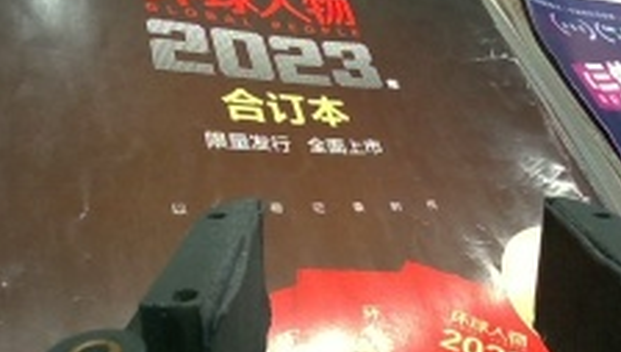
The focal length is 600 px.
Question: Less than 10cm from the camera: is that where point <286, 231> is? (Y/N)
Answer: N

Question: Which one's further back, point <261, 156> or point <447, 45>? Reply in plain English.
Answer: Of point <261, 156> and point <447, 45>, the camera is farther from point <447, 45>.

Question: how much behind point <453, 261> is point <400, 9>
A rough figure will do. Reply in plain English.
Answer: Point <400, 9> is more remote from the camera than point <453, 261> by 7cm.

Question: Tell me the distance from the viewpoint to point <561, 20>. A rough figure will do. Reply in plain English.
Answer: From where the picture was taken, point <561, 20> is about 27cm away.

